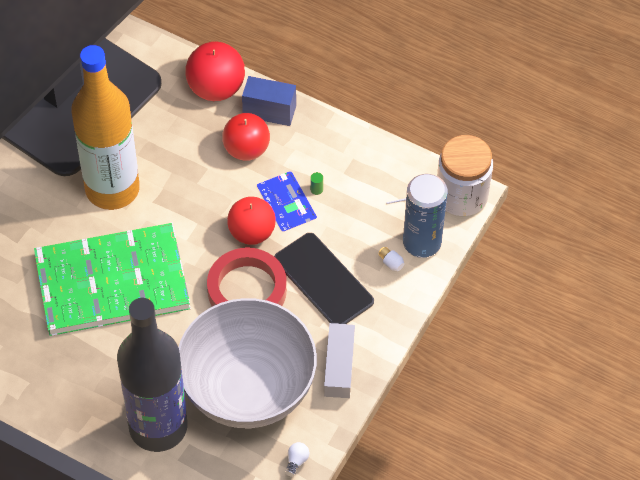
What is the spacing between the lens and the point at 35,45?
261.8 cm

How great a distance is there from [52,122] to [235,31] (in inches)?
42.04

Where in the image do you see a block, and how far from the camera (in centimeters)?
(269, 100), 274.5 centimeters

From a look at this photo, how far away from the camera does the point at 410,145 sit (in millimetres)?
2768

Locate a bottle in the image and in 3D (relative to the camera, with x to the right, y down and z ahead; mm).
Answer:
(151, 382), at (-202, 170, 2356)

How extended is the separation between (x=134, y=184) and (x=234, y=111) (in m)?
0.199

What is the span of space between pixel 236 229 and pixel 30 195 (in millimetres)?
302

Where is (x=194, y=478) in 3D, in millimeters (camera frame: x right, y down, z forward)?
(-159, 302, 2496)

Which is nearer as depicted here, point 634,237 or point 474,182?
point 474,182

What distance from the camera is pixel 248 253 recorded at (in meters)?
2.645

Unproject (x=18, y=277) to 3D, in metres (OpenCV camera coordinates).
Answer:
(-0.406, 0.050, 2.650)

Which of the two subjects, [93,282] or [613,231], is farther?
[613,231]

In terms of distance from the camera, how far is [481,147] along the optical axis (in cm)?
264.5

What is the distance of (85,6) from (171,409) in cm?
59.4

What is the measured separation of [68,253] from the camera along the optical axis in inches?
104.39

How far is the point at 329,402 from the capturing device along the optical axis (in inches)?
100.56

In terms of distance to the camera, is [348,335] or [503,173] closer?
[348,335]

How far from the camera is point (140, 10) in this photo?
381.8cm

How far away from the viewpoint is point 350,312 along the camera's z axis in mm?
2616
